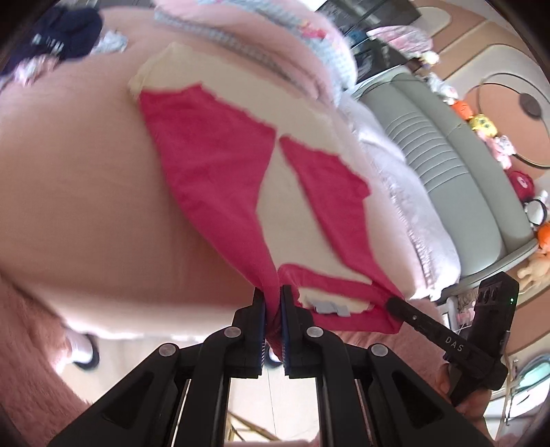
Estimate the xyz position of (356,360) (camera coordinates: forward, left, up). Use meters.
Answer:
(0.062, -0.031, -0.047)

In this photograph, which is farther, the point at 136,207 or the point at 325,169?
the point at 325,169

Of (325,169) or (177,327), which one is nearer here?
(177,327)

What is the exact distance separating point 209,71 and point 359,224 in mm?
475

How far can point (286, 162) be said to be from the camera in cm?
33.8

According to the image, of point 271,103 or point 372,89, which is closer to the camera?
point 271,103

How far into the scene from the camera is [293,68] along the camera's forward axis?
2.081 ft

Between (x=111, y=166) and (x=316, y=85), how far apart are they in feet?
2.724

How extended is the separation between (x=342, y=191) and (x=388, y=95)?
134.9 centimetres

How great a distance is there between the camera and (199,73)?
348mm

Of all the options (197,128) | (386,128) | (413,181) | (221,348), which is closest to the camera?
(221,348)

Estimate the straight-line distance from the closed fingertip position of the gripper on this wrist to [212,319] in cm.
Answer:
7.7

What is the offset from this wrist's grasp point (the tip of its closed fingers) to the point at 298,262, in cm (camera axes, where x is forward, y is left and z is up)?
(11.6, -3.1, 0.0)

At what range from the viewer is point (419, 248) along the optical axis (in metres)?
0.560

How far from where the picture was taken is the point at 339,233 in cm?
30.8

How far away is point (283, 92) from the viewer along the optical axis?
1.815ft

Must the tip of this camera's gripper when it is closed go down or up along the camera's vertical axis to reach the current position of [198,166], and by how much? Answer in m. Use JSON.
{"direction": "up", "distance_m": 0.108}

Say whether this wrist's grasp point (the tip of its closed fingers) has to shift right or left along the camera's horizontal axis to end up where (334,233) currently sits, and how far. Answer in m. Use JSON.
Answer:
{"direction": "right", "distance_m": 0.091}

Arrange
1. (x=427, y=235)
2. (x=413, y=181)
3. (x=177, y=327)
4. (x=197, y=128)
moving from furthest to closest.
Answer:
1. (x=413, y=181)
2. (x=427, y=235)
3. (x=197, y=128)
4. (x=177, y=327)

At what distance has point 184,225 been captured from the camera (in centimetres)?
19.0

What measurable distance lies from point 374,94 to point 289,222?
61.53 inches

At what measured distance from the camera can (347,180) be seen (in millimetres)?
428

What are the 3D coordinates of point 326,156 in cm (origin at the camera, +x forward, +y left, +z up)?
(43.0, -11.8, 16.7)

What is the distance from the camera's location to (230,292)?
0.186 metres

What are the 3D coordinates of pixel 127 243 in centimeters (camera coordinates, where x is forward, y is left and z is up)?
(15.0, 12.4, -0.9)

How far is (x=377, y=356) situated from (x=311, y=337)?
0.027 m

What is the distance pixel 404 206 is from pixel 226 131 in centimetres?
64.5
